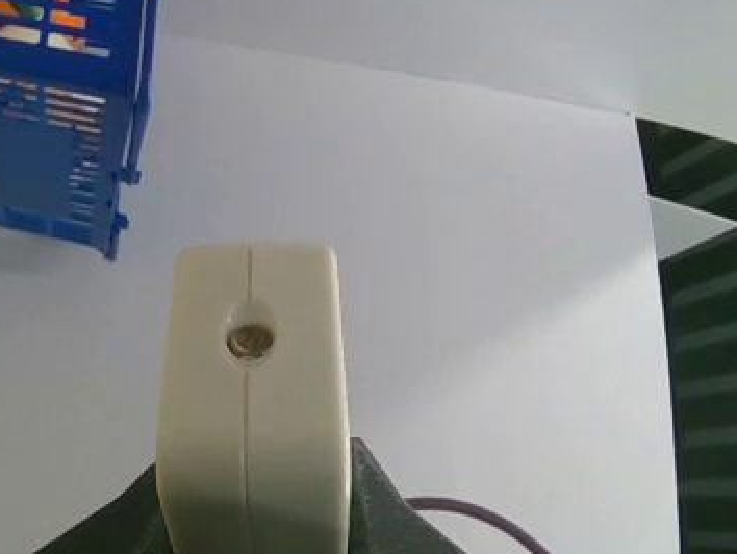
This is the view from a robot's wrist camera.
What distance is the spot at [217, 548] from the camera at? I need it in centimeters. 8.8
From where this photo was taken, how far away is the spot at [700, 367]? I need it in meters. 2.723
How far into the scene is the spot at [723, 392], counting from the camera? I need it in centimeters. 267.5
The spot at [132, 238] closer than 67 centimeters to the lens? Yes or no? No.
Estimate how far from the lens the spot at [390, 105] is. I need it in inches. 40.8
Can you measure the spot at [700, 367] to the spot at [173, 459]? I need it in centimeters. 288.0
